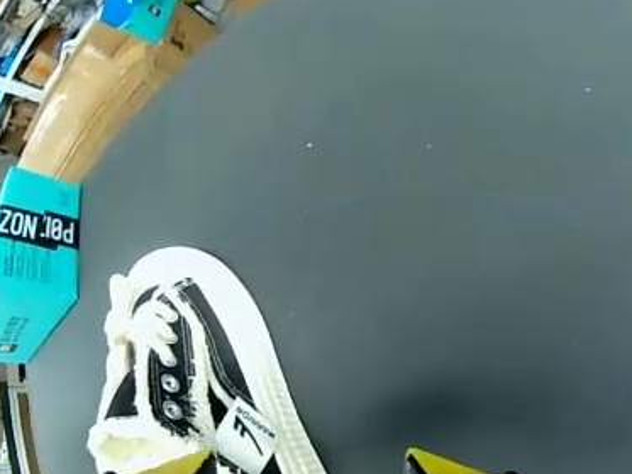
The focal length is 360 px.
**Question:** camera distance: the spot at pixel 217,71 less than the spot at pixel 17,424? Yes or no?
**Answer:** yes

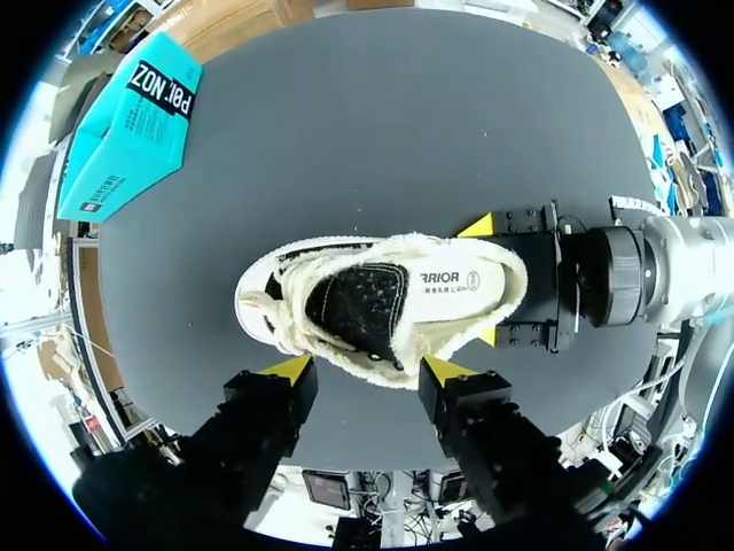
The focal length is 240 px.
**Question:** camera distance: the spot at pixel 479,316 less than the spot at pixel 172,204? Yes or no?
**Answer:** yes

